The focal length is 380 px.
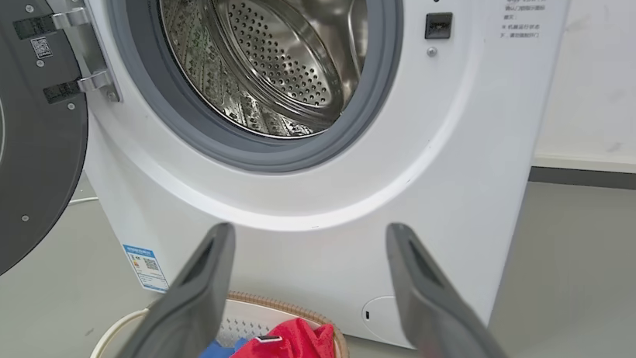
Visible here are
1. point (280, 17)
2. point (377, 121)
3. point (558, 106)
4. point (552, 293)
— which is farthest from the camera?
point (558, 106)

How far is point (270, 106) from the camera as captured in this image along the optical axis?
2.717ft

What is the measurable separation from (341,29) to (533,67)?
0.490m

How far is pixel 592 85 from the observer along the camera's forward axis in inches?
34.23

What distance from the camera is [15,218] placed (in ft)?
1.481

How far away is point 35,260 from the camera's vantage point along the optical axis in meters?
0.899

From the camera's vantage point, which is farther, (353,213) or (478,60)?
(353,213)

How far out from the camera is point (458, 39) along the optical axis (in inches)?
14.16

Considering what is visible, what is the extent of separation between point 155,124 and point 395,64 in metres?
0.331

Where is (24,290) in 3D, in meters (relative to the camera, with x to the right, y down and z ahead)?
(-0.665, 0.249, 0.810)

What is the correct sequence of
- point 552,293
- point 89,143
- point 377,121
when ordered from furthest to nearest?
point 552,293 > point 89,143 > point 377,121

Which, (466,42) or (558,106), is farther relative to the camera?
(558,106)

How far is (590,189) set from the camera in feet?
3.151

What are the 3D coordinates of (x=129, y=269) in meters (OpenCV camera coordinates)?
(-0.426, 0.204, 0.832)

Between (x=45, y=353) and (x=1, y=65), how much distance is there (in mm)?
536

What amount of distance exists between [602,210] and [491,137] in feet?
2.340

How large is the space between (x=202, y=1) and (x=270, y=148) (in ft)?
1.474

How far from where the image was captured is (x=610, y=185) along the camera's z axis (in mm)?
954

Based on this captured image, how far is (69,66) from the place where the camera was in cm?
46.0

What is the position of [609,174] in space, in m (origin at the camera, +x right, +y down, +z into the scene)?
(0.702, -0.011, 0.942)

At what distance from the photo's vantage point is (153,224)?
0.611 m

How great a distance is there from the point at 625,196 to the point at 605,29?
1.275 feet

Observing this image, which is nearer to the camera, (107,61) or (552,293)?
(107,61)
